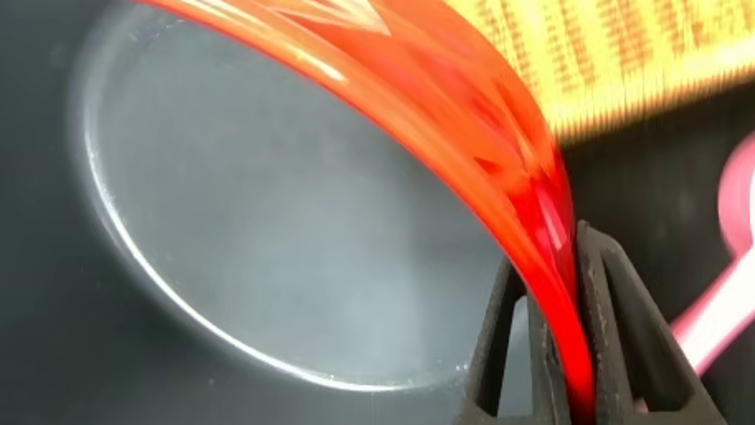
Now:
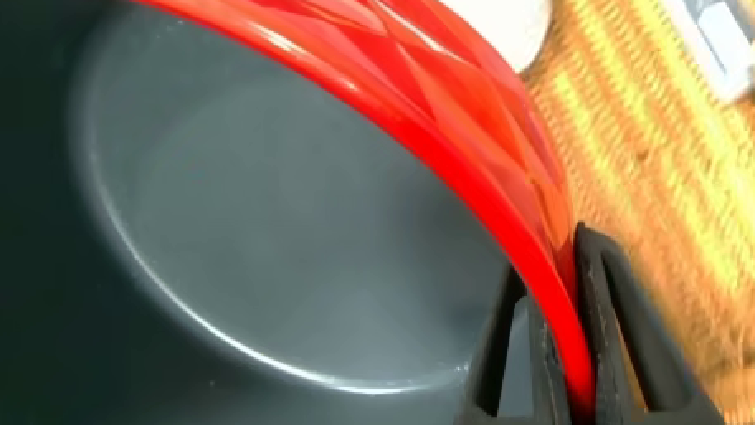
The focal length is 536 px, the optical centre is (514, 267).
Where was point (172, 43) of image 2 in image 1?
out of view
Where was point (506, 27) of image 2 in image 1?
out of view
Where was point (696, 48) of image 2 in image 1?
out of view
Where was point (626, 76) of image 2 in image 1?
out of view
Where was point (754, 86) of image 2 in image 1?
out of view
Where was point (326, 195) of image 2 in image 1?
out of view
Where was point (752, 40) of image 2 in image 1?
out of view
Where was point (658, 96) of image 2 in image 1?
out of view
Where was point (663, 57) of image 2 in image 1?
out of view
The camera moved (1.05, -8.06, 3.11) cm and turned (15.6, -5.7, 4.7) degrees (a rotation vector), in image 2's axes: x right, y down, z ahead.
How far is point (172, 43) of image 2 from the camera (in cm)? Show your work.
Match in image 1: out of view, so can't triangulate
Depth ≈ 11.3 cm
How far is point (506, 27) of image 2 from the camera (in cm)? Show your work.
Match in image 1: out of view, so can't triangulate
Depth ≈ 25.6 cm
